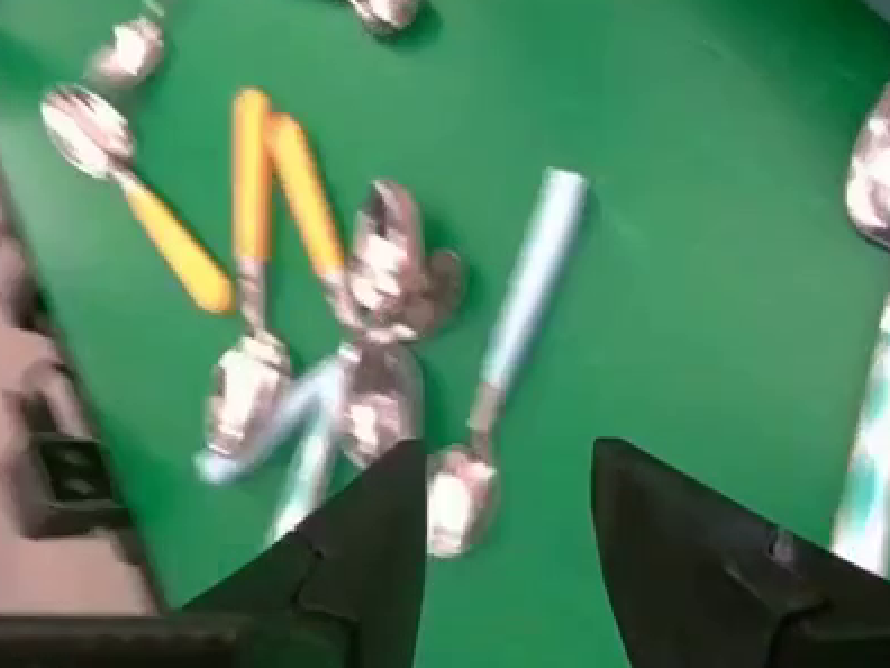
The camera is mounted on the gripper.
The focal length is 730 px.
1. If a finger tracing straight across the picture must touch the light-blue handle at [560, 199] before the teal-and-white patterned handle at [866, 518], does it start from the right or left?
left
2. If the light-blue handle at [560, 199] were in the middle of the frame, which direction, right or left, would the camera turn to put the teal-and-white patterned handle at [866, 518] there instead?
right
